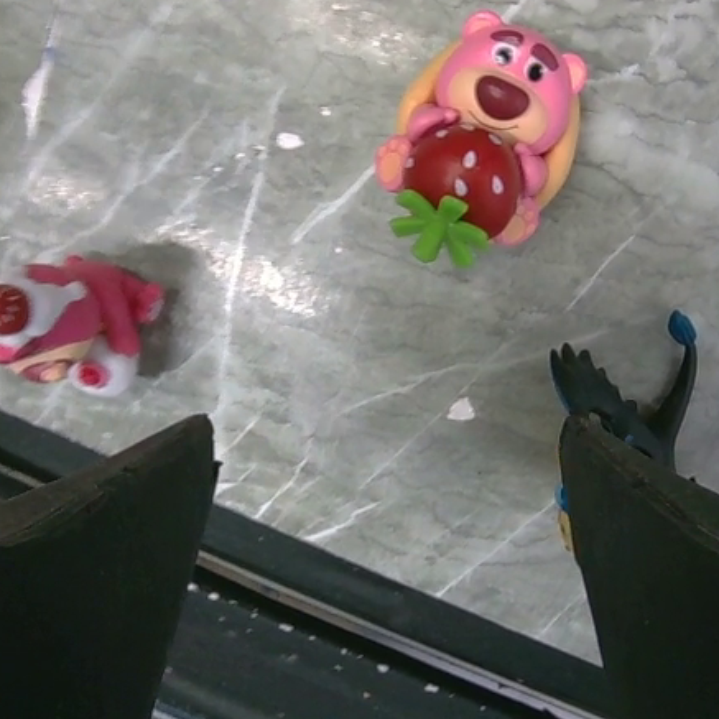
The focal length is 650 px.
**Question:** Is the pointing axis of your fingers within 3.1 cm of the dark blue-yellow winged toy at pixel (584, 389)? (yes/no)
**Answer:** no

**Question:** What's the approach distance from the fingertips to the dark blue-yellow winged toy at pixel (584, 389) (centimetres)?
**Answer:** about 3.6 cm

